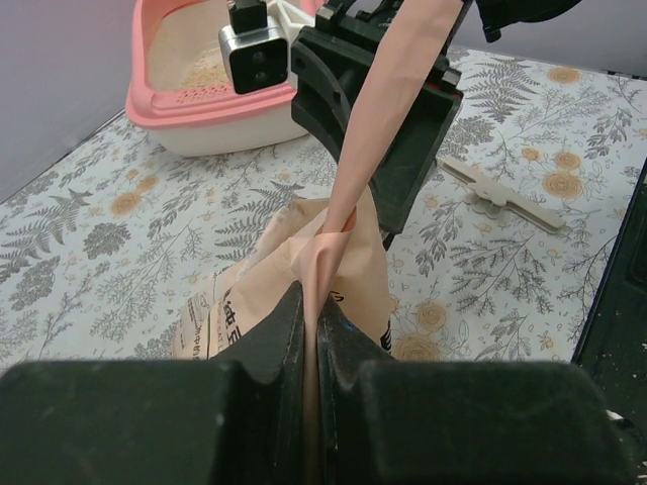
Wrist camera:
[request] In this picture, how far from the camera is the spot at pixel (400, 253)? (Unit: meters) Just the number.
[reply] 0.411
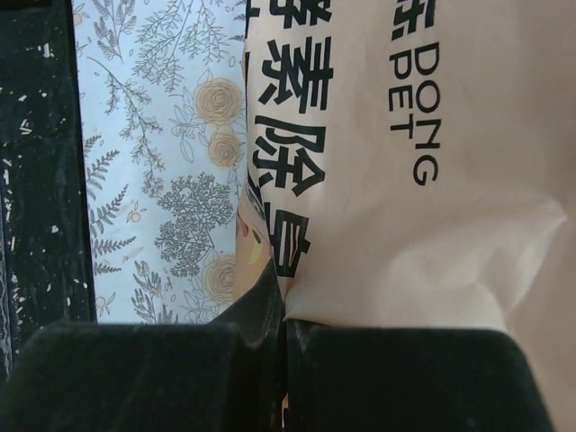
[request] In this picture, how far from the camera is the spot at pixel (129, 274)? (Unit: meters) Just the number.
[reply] 0.283
